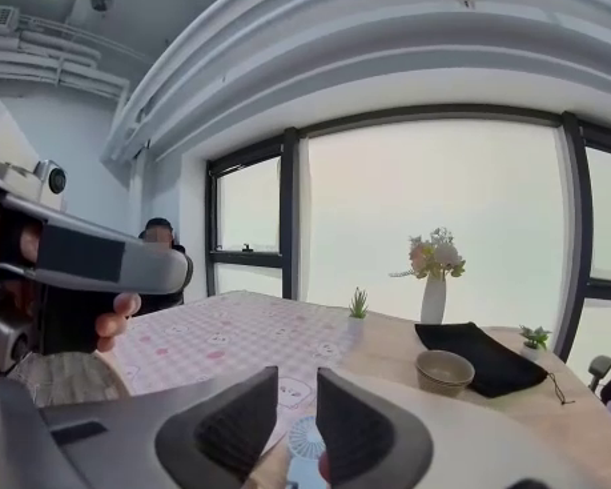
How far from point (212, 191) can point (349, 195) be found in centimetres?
129.0

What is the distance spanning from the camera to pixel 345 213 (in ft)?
4.06

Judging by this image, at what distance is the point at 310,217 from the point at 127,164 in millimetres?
2322

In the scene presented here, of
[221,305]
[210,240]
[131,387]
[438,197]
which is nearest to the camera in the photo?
[131,387]

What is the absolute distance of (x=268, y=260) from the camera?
1478mm

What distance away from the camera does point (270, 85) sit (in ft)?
3.52

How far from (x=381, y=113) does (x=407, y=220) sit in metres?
0.64

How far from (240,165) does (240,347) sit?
1517 mm

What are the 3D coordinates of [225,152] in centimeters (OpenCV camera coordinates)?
(-69.8, -83.0, 167.0)

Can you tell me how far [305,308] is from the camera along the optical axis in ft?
2.73

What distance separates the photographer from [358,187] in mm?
1195

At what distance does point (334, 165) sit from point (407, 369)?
46.85 inches

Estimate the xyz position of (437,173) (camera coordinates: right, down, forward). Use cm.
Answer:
(70.4, -39.4, 96.9)

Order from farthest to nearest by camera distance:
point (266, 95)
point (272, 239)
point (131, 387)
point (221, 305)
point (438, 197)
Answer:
point (272, 239) → point (266, 95) → point (438, 197) → point (221, 305) → point (131, 387)

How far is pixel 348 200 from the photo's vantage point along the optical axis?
1.23 m

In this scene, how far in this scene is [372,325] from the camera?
2.125 ft

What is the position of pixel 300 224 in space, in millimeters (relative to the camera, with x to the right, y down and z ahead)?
(-35, -134, 1351)

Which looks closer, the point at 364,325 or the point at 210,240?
the point at 364,325

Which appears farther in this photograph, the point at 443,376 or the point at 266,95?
the point at 266,95

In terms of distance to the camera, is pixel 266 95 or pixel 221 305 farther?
pixel 266 95

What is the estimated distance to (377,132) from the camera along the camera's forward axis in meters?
1.14

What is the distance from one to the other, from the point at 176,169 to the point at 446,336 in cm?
221.3

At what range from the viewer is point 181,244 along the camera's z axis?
1.59m
